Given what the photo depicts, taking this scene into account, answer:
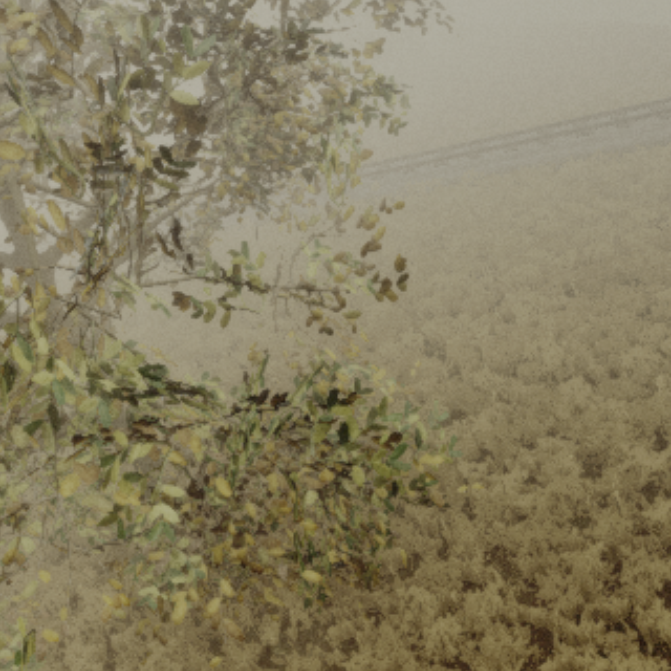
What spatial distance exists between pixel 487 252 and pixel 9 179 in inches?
554

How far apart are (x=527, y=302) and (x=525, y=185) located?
26.5ft

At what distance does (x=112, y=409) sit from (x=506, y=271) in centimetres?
1401

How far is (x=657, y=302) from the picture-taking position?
49.3 feet

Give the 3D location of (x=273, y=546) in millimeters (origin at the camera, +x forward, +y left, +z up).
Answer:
(7154, 704, -2173)

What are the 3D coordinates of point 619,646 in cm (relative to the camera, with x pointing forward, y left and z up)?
(842, -305, -343)

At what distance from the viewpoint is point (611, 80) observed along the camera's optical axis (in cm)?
3284

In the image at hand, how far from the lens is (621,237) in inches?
681

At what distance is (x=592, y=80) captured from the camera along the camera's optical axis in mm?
33761

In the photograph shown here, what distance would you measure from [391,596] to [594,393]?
568 cm

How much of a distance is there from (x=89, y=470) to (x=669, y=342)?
11356 mm

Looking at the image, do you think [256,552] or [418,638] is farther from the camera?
[418,638]

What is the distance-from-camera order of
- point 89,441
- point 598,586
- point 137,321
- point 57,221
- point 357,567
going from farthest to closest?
point 137,321
point 598,586
point 357,567
point 89,441
point 57,221

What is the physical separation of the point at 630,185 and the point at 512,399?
10306 millimetres

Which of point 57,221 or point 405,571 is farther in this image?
point 405,571

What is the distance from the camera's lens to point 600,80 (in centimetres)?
3300

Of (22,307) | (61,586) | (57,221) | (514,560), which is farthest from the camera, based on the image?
(22,307)

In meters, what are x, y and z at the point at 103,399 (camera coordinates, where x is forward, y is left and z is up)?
(5.11, 1.85, -0.50)

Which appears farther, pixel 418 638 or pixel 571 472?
pixel 571 472

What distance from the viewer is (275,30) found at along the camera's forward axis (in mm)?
5703

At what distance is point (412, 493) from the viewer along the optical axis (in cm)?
661
